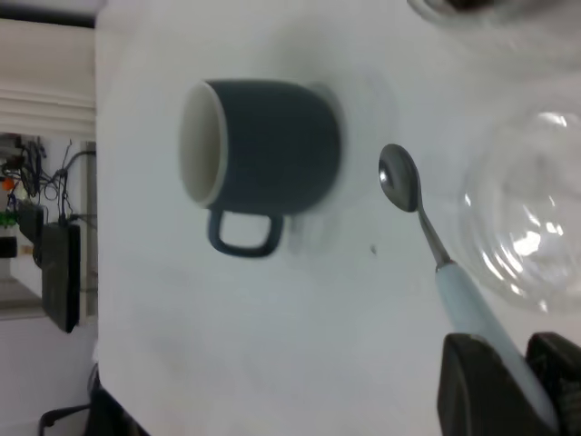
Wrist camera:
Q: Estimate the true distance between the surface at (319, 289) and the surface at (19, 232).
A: about 198.9 centimeters
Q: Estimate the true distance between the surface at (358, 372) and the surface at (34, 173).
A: about 163.3 centimeters
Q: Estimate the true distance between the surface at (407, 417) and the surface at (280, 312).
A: about 14.3 centimeters
